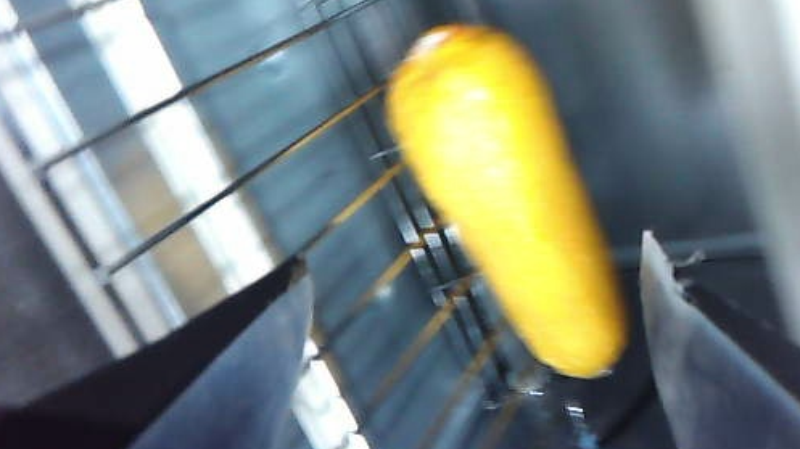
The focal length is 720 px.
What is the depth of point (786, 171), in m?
0.14
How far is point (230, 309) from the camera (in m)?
0.09
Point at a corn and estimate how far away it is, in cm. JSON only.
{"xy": [501, 195], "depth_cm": 21.5}
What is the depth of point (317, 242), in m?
0.27
